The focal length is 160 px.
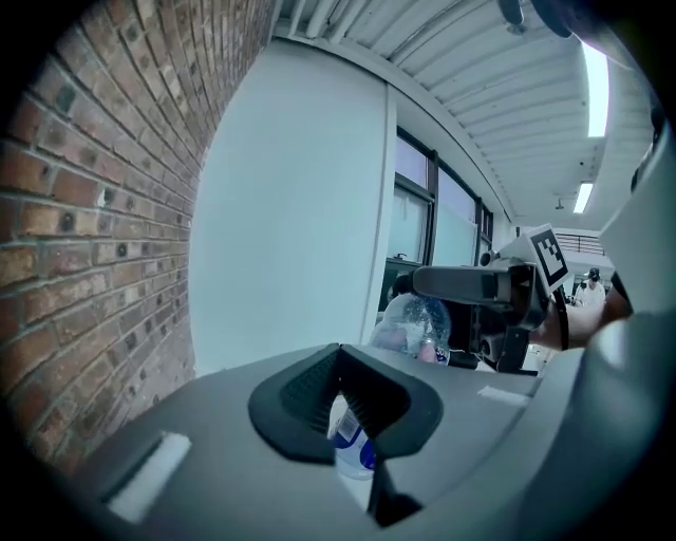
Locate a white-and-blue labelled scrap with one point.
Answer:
(354,447)

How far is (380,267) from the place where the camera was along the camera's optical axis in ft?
3.50

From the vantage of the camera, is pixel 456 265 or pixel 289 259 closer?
pixel 289 259

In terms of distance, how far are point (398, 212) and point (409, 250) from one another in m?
0.43

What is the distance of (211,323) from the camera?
69.0cm

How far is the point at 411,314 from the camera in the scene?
0.447ft

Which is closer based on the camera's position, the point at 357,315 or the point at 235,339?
the point at 235,339

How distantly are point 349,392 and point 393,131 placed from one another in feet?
5.17

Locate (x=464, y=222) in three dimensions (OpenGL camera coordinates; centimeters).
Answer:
(214.8, 78.9, -220.0)

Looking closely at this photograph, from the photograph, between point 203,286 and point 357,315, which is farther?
point 357,315

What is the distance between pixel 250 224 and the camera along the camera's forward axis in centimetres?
72.8

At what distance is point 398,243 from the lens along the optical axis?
5.220ft

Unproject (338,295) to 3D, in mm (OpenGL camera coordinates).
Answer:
(13, -163, -982)

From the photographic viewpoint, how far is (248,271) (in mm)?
751

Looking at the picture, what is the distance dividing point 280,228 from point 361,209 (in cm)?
51.8

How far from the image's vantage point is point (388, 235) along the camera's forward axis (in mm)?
1064

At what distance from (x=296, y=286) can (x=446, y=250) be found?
2.12 metres

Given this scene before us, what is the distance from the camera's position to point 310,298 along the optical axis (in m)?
0.91
